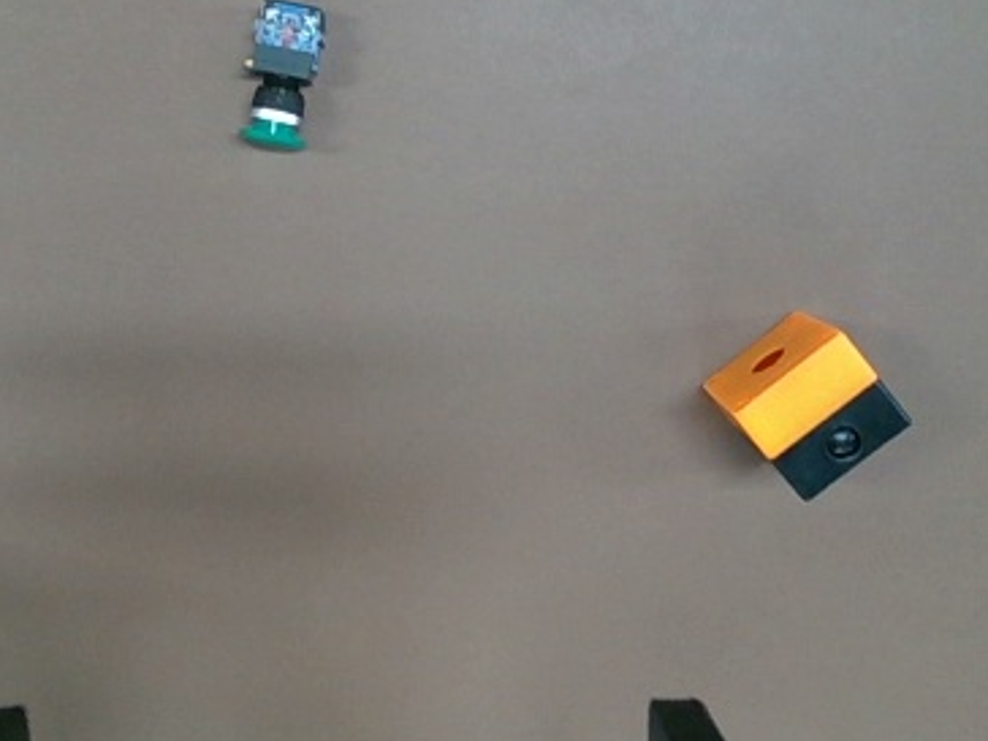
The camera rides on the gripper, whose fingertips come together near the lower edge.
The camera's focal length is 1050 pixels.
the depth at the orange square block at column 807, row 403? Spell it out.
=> Fifty-five centimetres
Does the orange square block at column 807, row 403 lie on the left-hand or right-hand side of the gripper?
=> Right
